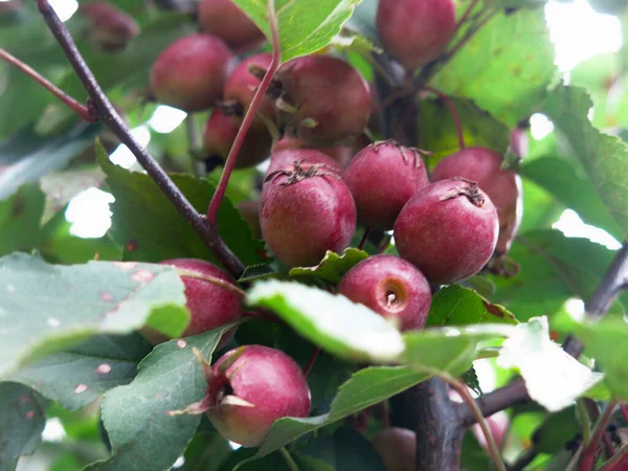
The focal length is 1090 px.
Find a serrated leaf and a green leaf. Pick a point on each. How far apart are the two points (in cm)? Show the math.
Serrated leaf: pixel (166, 220), depth ≈ 31.3 cm
Green leaf: pixel (345, 402), depth ≈ 24.7 cm
Difference in the image plane ≈ 6.5 cm
Depth difference = 31.3 − 24.7 = 6.6 cm
Distance = √(difference in the image plane² + depth difference²) = √(6.5² + 6.6²) = 9.3 cm
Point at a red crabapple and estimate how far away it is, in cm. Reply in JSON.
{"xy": [251, 393], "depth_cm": 25.3}
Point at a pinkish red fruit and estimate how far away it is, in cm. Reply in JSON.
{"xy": [491, 185], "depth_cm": 32.1}
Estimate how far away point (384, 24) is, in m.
0.346
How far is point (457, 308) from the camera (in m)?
0.278
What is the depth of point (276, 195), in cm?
27.4
